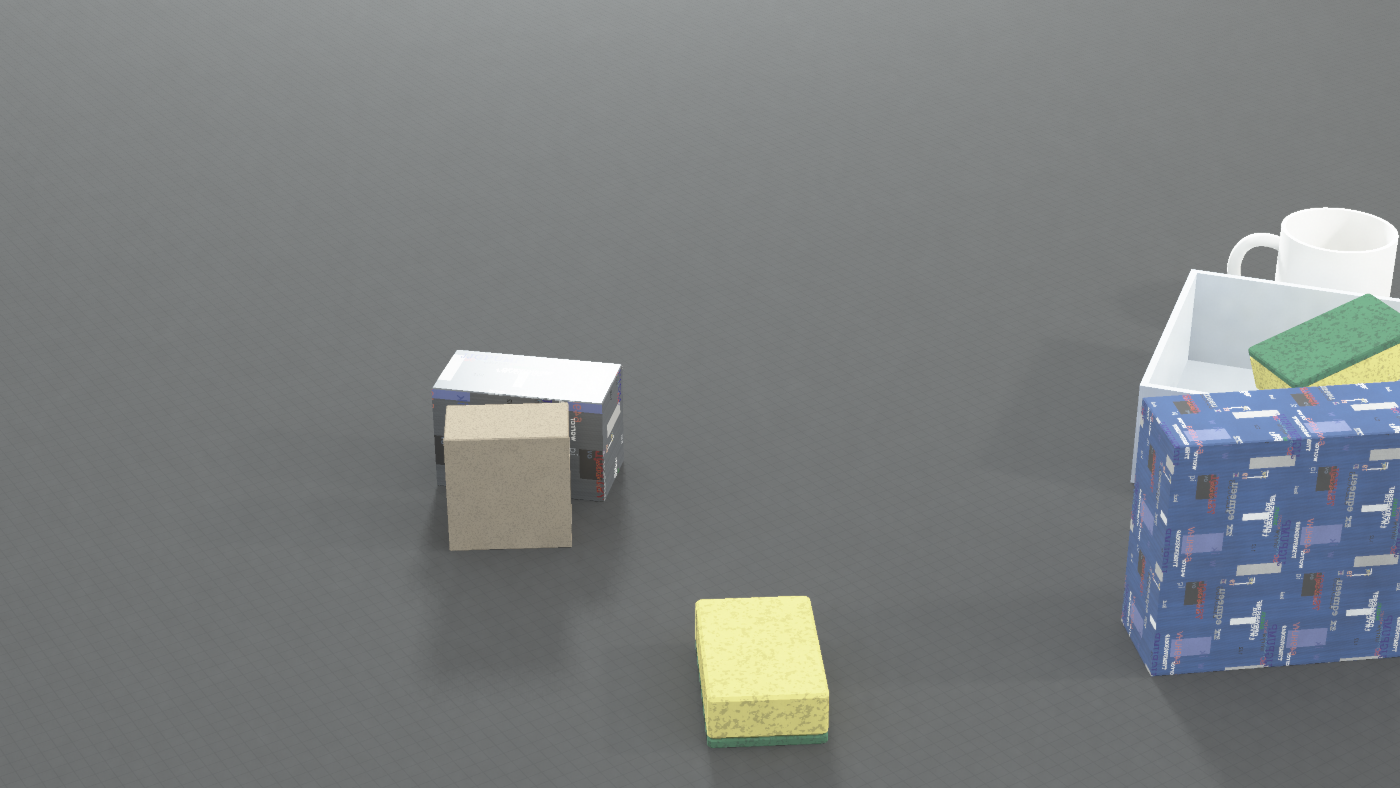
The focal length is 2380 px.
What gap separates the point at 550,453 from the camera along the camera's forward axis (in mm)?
1524

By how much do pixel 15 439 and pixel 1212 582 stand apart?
0.84 metres

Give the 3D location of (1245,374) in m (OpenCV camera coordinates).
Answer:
(0.406, -0.015, 1.771)

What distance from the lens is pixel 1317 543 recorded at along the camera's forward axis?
1.40m

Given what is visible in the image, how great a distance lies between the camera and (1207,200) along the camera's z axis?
6.802 feet

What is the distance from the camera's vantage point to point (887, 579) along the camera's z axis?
1.52 metres

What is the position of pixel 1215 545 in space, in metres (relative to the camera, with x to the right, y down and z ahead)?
(0.300, 0.088, 1.387)

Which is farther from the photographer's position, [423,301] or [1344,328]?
[423,301]

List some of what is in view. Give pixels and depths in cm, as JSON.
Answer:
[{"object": "sponge", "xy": [761, 672], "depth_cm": 136.8}]

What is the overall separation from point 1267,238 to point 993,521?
15.11 inches

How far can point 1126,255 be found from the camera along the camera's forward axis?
1970 mm

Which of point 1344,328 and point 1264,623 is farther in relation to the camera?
point 1344,328

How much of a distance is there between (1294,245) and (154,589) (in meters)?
0.87

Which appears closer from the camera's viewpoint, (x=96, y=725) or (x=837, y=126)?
(x=96, y=725)

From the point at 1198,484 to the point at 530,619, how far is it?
1.370 ft

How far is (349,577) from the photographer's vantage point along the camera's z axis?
1.52 metres

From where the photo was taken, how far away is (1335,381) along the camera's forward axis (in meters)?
1.60

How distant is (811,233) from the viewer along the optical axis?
201.1cm
